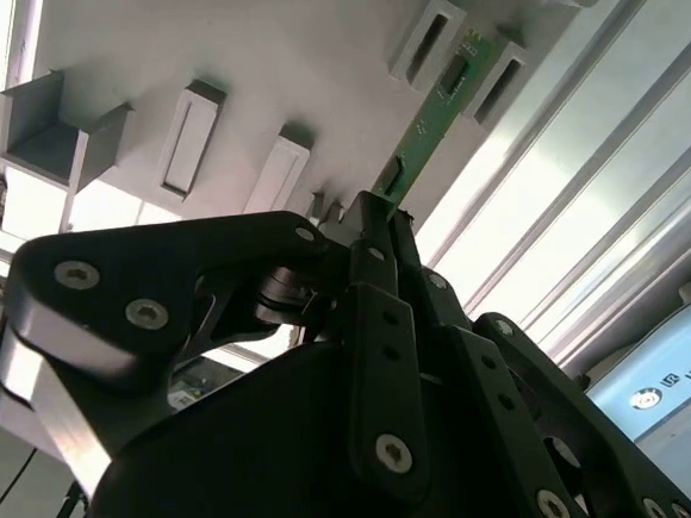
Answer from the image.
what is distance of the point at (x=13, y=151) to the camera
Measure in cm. roughly 20.7 cm
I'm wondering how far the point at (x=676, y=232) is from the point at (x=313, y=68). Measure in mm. roughly 218 mm
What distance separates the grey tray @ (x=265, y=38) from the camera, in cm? roughly 20.9 cm
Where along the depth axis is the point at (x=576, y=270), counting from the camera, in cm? roughly 28.0 cm
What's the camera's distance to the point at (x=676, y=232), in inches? roughly 10.3 in
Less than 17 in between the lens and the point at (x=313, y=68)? yes
